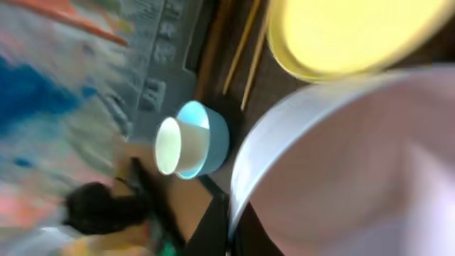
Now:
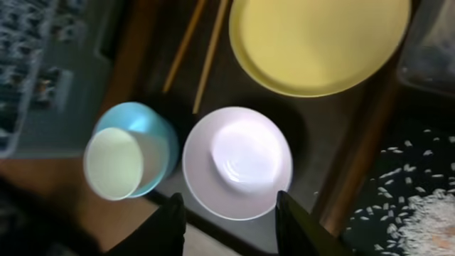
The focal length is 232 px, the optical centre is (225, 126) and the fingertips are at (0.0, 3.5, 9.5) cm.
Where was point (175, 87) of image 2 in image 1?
[232, 89]
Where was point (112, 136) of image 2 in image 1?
[169, 123]
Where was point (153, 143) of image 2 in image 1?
[200, 133]
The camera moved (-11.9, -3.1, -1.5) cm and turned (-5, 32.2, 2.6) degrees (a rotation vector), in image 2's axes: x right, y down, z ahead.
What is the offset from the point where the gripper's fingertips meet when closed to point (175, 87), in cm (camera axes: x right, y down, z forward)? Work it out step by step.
In image 1: (232, 89)
Lens distortion: small
With the camera's turn undone = (232, 89) rotated by (5, -32.2, -2.6) degrees = (84, 62)
Shift in x = 84 − 175 = -91 px
Pixels from centre = 84 − 225 = -141 px
Depth = (focal length × move right − pixels from centre × move ahead) / shift = (232 × (-11.9) − (-141) × (-1.5)) / (-91) = (-2760.8 − 211.5) / (-91) = -2972.3 / (-91) = 32.7 cm
Right of the camera = (x − centre x) × depth / focal length = (175 − 225) × 32.7 / 232 = -7.0 cm
Down from the camera = (y − centre y) × depth / focal length = (87 − 126) × 32.7 / 232 = -5.5 cm
From the fingertips = (right, down, depth) − fingertips = (-7.0, -5.5, 32.7) − (0.0, 3.5, 9.5) = (-7.0, -9.0, 23.2) cm
If I closed now, would that point be between the fingertips? no
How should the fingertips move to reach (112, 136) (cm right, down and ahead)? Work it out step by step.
In image 1: (169, 123)
Lens distortion: small
With the camera's turn undone = (169, 123) rotated by (5, -32.2, -2.6) degrees = (-15, 104)
Shift in x = -15 − 112 = -127 px
Pixels from centre = -15 − 225 = -240 px
Depth = (focal length × move right − pixels from centre × move ahead) / shift = (232 × (-11.9) − (-240) × (-1.5)) / (-127) = (-2760.8 − 360) / (-127) = -3120.8 / (-127) = 24.6 cm
Right of the camera = (x − centre x) × depth / focal length = (112 − 225) × 24.6 / 232 = -12.0 cm
Down from the camera = (y − centre y) × depth / focal length = (136 − 126) × 24.6 / 232 = 1.1 cm
From the fingertips = (right, down, depth) − fingertips = (-12.0, 1.1, 24.6) − (0.0, 3.5, 9.5) = (-12.0, -2.4, 15.1) cm
If I closed now, would that point be between the fingertips? no
